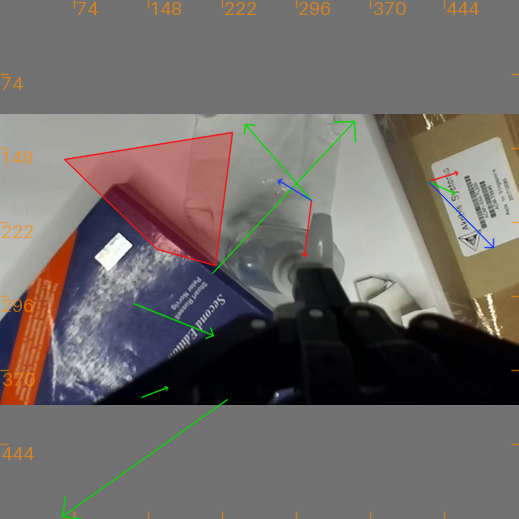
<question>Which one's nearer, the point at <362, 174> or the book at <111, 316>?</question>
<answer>The book at <111, 316></answer>
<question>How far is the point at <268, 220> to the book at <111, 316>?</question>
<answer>144mm</answer>
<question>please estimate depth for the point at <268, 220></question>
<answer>342mm</answer>
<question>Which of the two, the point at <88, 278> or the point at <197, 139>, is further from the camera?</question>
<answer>The point at <197, 139></answer>
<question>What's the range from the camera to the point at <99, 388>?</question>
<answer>289mm</answer>
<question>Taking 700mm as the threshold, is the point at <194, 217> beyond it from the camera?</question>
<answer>No</answer>
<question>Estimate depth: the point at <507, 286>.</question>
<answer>336mm</answer>
